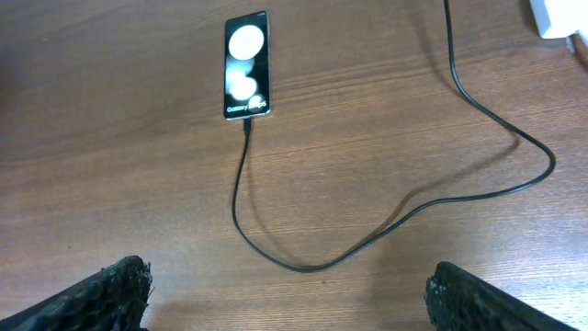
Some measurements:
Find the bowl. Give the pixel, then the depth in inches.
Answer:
I can't answer that: there isn't a bowl in the photo.
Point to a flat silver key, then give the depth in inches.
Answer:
I can't see the flat silver key here.
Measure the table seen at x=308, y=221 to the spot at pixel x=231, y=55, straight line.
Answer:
10.7 inches
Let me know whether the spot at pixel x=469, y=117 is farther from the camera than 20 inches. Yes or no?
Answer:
No.
